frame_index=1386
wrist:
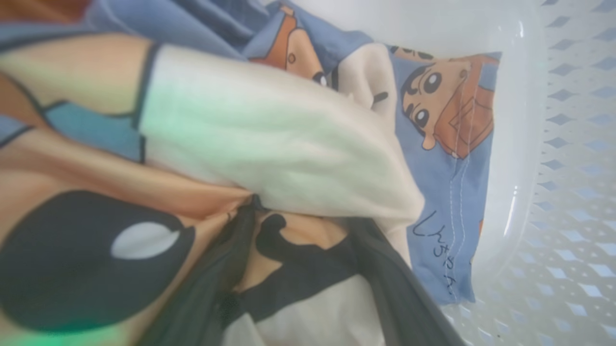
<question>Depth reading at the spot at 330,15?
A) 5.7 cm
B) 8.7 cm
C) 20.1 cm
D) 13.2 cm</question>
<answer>D)</answer>
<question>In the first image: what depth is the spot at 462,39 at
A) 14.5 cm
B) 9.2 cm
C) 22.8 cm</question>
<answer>A)</answer>
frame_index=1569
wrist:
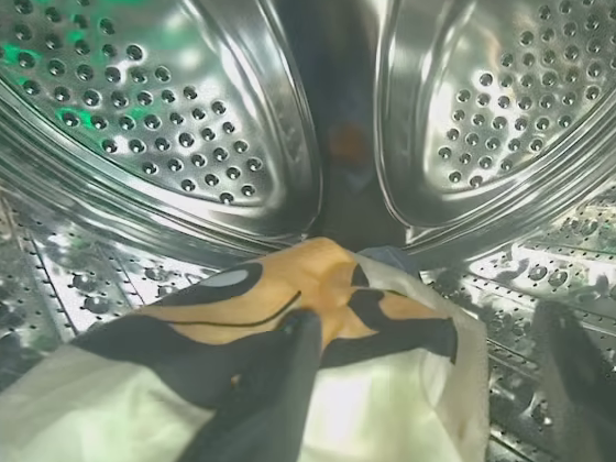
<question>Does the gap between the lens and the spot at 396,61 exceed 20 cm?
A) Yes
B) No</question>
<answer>A)</answer>
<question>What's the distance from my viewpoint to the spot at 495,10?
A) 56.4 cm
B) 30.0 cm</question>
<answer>B)</answer>
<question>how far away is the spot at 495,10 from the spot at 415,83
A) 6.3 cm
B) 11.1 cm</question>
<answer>A)</answer>
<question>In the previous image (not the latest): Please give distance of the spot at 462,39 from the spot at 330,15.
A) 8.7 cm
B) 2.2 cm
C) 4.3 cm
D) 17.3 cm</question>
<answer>A)</answer>
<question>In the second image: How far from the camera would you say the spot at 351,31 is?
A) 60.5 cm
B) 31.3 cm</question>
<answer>B)</answer>
